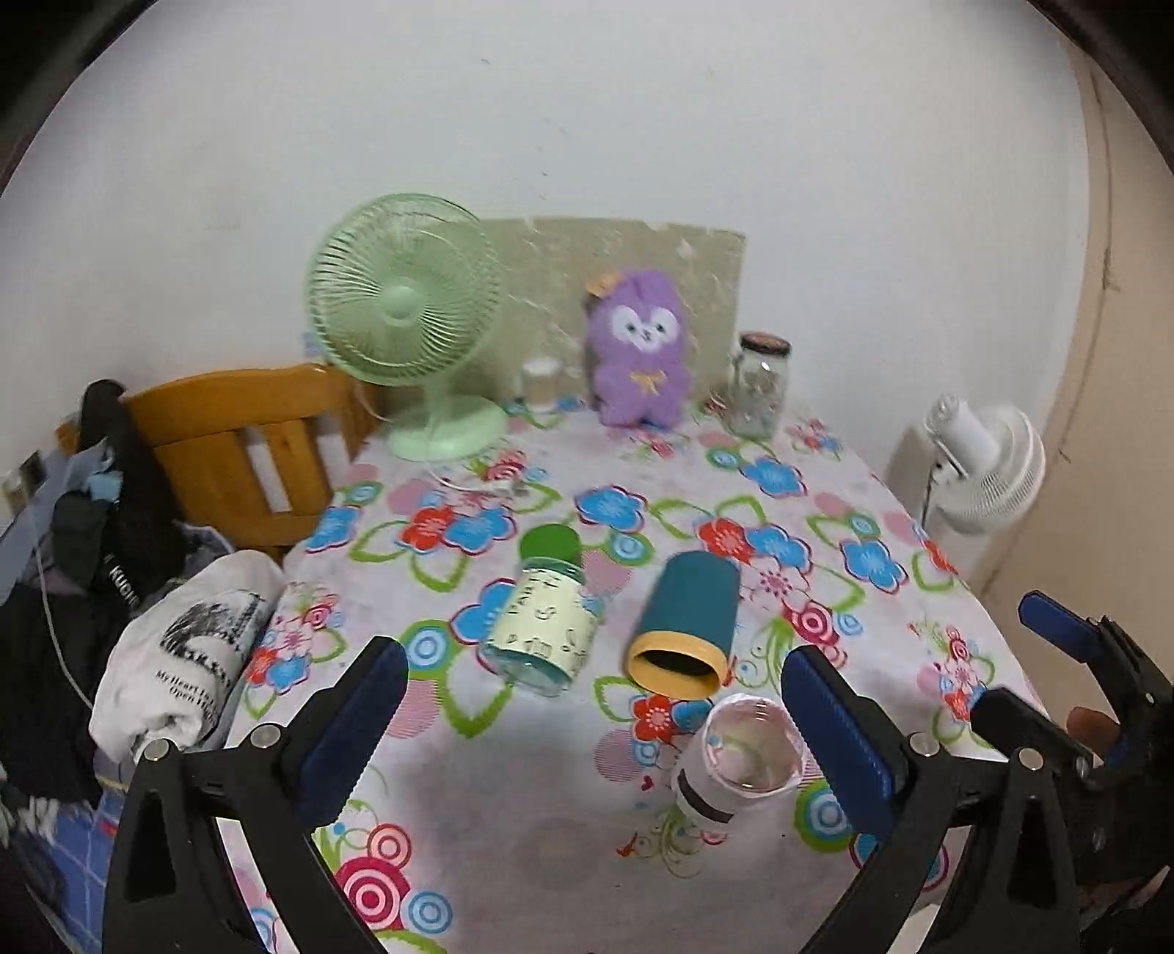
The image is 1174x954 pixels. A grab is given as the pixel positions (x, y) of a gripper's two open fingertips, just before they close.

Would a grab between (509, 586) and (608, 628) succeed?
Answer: Yes

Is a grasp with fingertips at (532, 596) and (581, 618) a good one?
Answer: No

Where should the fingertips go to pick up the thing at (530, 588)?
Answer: [[507, 583], [618, 598]]

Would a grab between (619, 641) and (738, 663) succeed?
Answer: Yes

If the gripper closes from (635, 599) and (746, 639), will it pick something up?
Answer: Yes

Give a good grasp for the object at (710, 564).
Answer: [[632, 606], [745, 634]]

